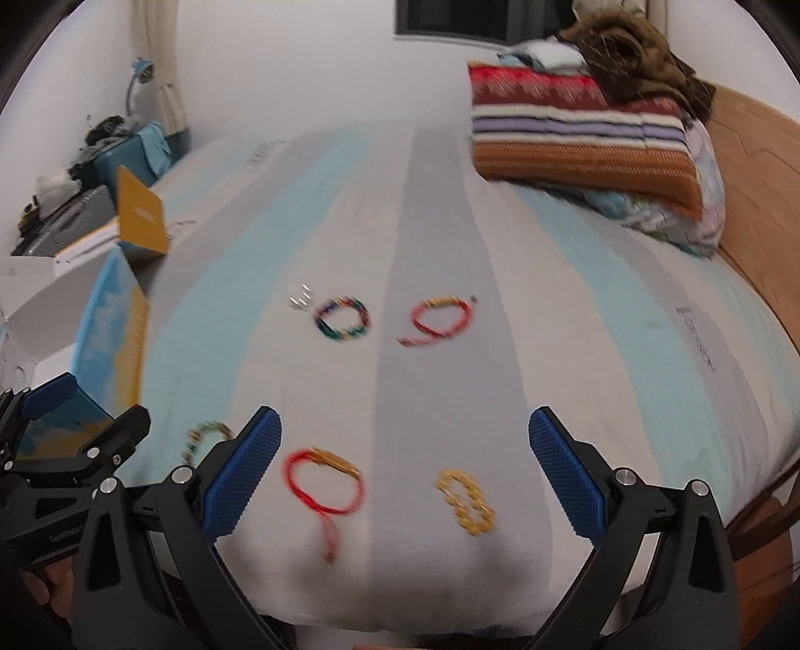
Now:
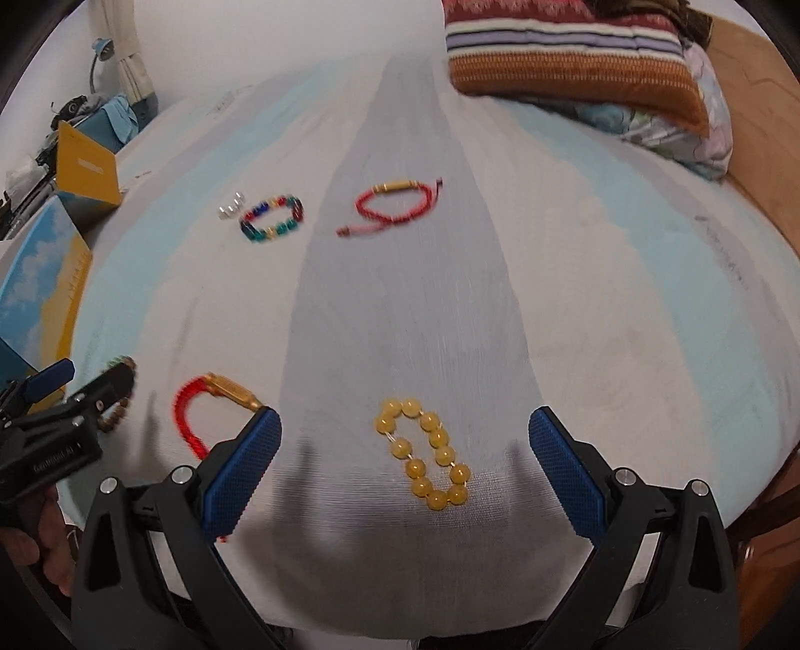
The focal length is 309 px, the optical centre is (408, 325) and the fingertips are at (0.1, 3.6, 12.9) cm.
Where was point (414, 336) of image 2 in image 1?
[459, 427]
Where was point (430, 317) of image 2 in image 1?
[470, 413]
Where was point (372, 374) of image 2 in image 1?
[432, 451]
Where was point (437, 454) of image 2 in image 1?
[475, 502]
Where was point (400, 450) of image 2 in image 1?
[451, 499]
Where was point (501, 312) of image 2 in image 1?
[517, 410]
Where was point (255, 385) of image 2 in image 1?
[351, 457]
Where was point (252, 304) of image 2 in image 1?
[340, 396]
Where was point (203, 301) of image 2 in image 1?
[294, 387]
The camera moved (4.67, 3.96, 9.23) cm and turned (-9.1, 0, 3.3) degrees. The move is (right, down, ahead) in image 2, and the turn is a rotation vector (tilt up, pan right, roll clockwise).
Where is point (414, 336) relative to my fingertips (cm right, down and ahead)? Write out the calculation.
Same point in image 1: (459, 427)
Lens distortion: too large to triangulate
Estimated depth ≈ 18.1 cm
Right of the camera = (x - centre x) · depth / focal length = (414 - 408) · 18.1 / 309 = 0.4 cm
Down from the camera = (y - centre y) · depth / focal length = (336 - 325) · 18.1 / 309 = 0.6 cm
Offset = (right, down, depth) - fingertips = (0.4, 0.6, 18.1) - (0.1, 3.6, 12.9) = (0.3, -3.0, 5.2) cm
Is that point where the fingertips would close? no
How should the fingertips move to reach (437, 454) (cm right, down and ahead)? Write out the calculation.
Same point in image 1: (475, 502)
Lens distortion: too large to triangulate
Estimated depth ≈ 14.3 cm
Right of the camera ≈ 1.4 cm
Down from the camera ≈ 6.4 cm
Offset = (right, down, depth) - fingertips = (1.4, 6.4, 14.3) - (0.1, 3.6, 12.9) = (1.3, 2.8, 1.4) cm
Is that point where the fingertips would close? no
